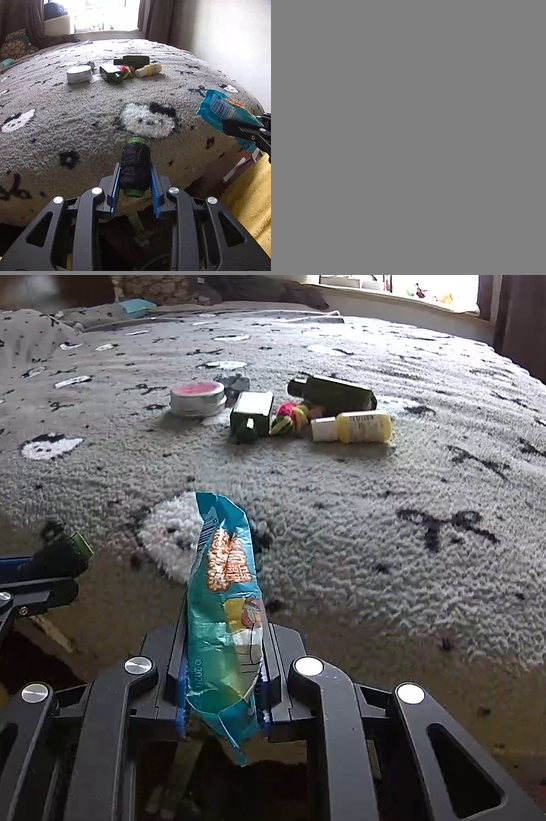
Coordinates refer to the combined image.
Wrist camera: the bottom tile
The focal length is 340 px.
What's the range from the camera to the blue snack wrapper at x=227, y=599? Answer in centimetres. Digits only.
9.4

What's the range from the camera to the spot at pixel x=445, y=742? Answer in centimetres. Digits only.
5.6

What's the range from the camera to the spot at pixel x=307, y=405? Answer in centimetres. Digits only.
35.0

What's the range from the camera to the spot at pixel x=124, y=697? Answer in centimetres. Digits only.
6.4

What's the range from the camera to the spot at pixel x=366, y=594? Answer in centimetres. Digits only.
19.8

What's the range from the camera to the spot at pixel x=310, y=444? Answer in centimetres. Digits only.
32.3

